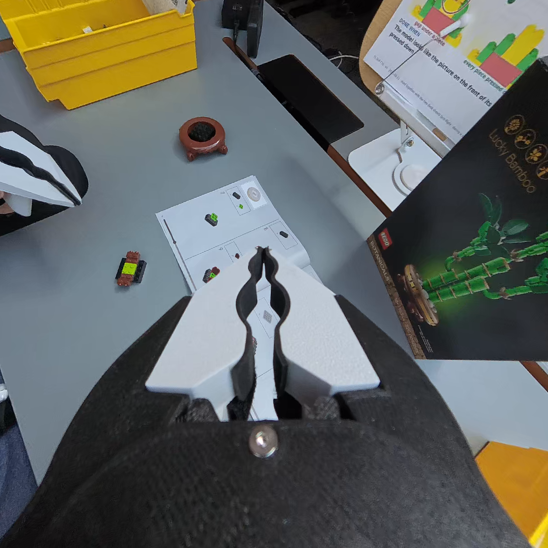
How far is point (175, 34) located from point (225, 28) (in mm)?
202

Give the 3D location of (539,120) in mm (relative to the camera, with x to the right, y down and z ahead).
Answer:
(175, -101, 165)

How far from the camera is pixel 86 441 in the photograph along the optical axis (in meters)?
0.053

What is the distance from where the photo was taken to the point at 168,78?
1.608 ft

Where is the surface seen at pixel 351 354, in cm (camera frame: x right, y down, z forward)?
(2.3, 2.4, 7.4)

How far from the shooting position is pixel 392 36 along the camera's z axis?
0.992 feet

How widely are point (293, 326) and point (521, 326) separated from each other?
0.749ft

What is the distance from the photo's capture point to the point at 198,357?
7.2cm

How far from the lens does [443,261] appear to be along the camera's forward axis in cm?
26.3

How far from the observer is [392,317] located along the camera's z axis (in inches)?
14.44

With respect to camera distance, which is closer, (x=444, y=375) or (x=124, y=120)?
(x=444, y=375)

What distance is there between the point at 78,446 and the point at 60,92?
1.950 ft

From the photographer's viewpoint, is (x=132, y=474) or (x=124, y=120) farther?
(x=124, y=120)

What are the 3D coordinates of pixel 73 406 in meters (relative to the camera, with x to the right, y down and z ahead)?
(-0.243, 0.160, 0.293)

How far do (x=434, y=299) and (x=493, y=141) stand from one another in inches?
6.41

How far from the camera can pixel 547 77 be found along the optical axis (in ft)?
0.514

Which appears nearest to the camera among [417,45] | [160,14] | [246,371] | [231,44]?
[246,371]

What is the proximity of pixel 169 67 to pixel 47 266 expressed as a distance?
1.421ft

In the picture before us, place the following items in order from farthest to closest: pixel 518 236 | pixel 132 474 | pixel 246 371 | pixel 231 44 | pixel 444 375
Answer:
pixel 231 44 > pixel 444 375 > pixel 518 236 > pixel 246 371 > pixel 132 474

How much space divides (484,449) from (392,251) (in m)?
0.269

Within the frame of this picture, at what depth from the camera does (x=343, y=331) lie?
8.1cm

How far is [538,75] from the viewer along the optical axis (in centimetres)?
16.0

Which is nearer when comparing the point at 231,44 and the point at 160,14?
the point at 160,14
